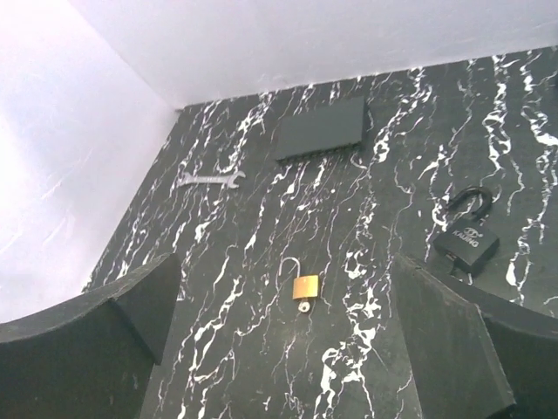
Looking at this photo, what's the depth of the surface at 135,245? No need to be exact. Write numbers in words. Seventy-seven centimetres
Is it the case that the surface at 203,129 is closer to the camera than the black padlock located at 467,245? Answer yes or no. No
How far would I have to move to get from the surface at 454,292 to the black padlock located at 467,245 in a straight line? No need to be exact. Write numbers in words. Thirty-six centimetres
